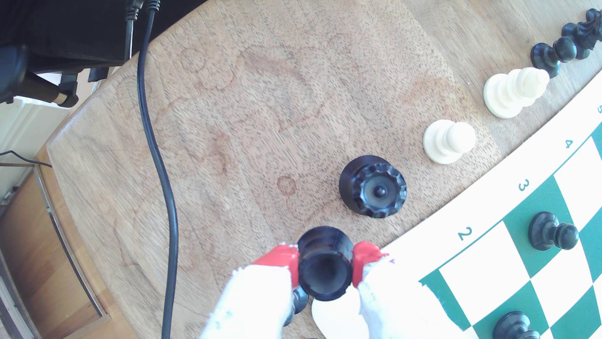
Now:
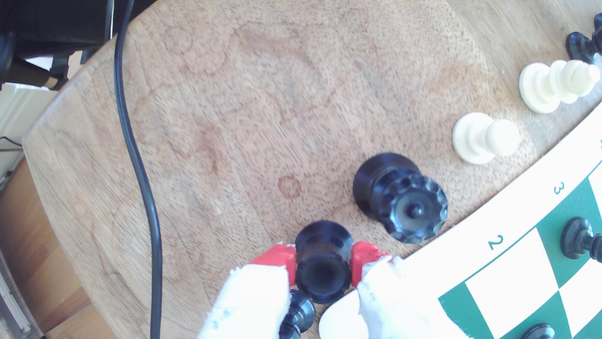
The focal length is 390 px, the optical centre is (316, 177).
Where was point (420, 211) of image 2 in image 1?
[384, 191]
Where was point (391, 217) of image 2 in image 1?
[361, 196]
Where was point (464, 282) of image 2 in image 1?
[438, 269]
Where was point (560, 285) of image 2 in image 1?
[531, 275]
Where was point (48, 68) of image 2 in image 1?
[57, 83]
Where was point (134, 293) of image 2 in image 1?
[151, 282]
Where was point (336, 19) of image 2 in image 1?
[325, 43]
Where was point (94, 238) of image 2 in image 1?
[115, 232]
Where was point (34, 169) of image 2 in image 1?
[59, 171]
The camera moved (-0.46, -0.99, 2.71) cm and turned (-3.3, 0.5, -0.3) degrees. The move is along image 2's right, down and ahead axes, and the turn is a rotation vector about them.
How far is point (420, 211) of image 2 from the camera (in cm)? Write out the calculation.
In image 1: (384, 191)
Lens distortion: small
Corrected for the turn = (384, 191) rotated by (3.3, -0.5, 0.3) degrees = (380, 169)
Shift in y = 169 - 211 = -42 px
Pixels from centre = 169 - 177 = -8 px
Depth = (focal length * move down - pixels from centre * move ahead) / shift = (390 * (-0.99) - (-8) * 2.71) / (-42) = (-386.1 - (-21.68)) / (-42) = -364.42 / (-42) = 8.7 cm
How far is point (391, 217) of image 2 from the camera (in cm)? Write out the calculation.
In image 1: (361, 196)
Lens distortion: small
Corrected for the turn = (361, 196) rotated by (3.3, -0.5, 0.3) degrees = (357, 174)
Shift in y = 174 - 217 = -43 px
Pixels from centre = 174 - 177 = -3 px
Depth = (focal length * move down - pixels from centre * move ahead) / shift = (390 * (-0.99) - (-3) * 2.71) / (-43) = (-386.1 - (-8.13)) / (-43) = -377.97 / (-43) = 8.8 cm
